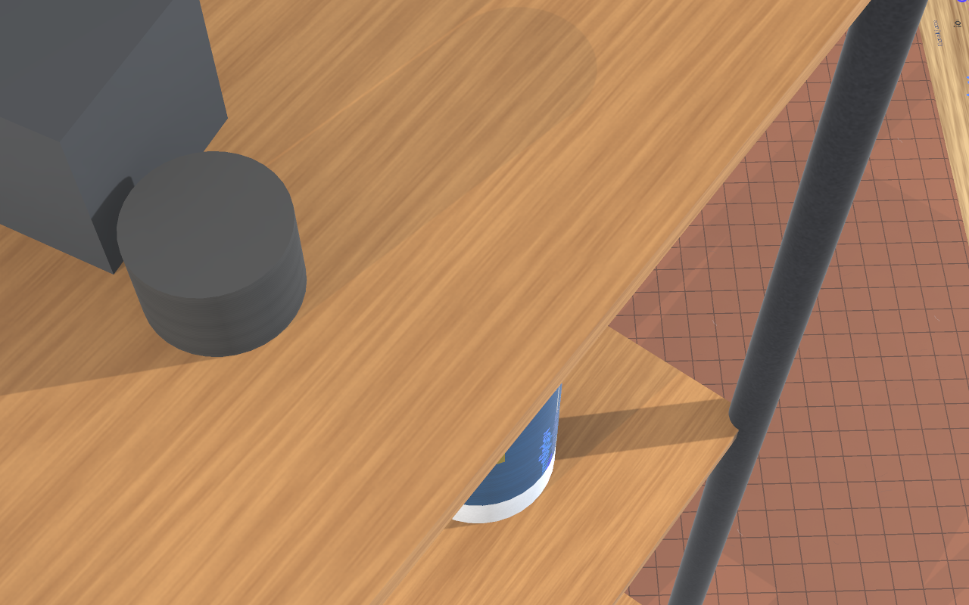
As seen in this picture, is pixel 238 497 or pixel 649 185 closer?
pixel 238 497

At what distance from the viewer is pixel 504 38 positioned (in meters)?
0.299

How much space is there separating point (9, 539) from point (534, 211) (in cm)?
10.9

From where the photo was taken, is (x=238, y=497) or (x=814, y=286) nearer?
(x=238, y=497)

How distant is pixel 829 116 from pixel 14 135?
0.665ft

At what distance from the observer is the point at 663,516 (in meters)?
0.491

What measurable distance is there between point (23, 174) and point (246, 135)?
0.048 metres

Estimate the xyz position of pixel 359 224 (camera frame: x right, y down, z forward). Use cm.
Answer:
(-2.3, -1.4, 27.6)

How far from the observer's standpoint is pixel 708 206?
111.6cm

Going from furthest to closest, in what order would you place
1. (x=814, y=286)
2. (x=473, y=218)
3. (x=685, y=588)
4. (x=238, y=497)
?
(x=685, y=588), (x=814, y=286), (x=473, y=218), (x=238, y=497)

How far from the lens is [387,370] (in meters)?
0.260

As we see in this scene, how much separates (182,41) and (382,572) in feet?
0.324

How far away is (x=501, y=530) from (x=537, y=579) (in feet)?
0.068

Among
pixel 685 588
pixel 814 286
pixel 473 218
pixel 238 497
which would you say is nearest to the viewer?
pixel 238 497

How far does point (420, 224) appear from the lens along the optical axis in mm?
276

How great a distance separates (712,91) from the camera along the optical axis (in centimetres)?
29.2

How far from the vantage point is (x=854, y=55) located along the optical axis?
1.121 ft

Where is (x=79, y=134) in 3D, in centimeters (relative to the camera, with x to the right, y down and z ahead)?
(-6.6, -2.7, 24.0)

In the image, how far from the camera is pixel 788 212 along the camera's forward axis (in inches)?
43.82

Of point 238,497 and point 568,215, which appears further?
point 568,215

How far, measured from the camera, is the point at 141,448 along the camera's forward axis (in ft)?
0.828

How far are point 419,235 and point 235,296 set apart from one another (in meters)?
0.043

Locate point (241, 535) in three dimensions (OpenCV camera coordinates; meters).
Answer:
(-0.040, 0.038, 0.244)
